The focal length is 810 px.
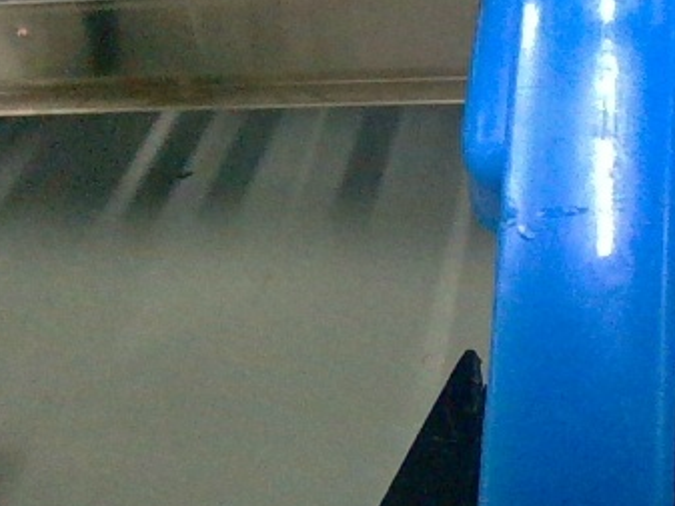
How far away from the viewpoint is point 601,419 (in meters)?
0.065

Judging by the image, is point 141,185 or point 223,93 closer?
point 223,93

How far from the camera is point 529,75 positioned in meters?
0.072

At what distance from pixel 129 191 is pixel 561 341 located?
1204 millimetres

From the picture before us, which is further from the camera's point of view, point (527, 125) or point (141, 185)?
point (141, 185)

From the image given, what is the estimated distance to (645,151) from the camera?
6.8cm

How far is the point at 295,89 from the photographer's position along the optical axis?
26.13 inches

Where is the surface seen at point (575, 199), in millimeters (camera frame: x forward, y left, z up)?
(69, -21, 5)

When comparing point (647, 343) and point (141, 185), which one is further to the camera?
point (141, 185)

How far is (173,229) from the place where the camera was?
1090mm

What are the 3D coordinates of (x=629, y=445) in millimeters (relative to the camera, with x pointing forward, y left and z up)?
(64, -24, -16)

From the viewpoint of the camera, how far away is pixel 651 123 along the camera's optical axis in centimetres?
6.8

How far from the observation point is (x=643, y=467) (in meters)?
0.064

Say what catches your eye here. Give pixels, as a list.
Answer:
- grey floor (117, 303)

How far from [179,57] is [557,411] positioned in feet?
2.123

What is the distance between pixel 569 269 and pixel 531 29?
2.3 cm

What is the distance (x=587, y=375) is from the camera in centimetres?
6.6
